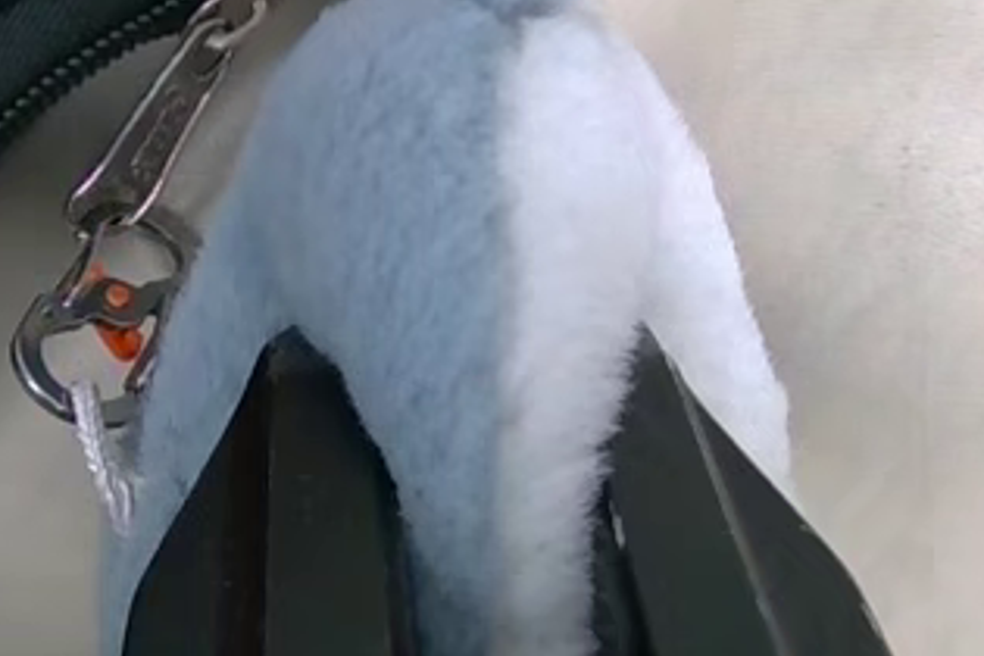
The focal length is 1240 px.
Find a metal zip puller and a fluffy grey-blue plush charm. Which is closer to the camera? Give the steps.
Metal zip puller: at (160, 135), depth ~ 11.8 cm
Fluffy grey-blue plush charm: at (498, 226), depth ~ 6.9 cm
Comparison: 6.9 < 11.8
Closer to the camera: fluffy grey-blue plush charm
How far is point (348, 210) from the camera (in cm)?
7.5
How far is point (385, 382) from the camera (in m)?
0.070
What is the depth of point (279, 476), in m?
0.067
